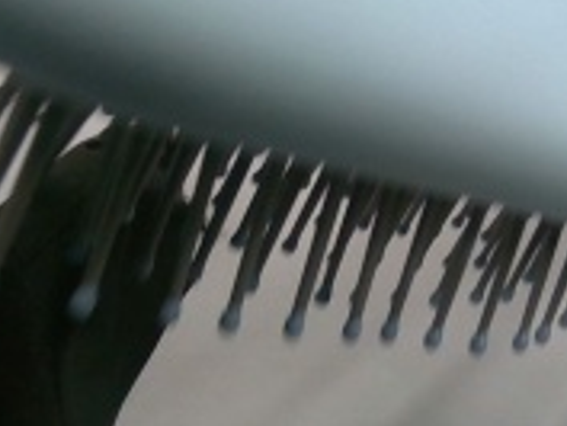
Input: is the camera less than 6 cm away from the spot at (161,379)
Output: no
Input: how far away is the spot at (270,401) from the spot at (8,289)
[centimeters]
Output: 10.0 cm
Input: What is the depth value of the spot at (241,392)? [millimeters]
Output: 159 mm
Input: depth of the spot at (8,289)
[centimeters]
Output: 6.9 cm
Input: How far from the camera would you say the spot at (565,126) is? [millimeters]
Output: 63 mm
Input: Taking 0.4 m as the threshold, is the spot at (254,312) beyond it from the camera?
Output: no
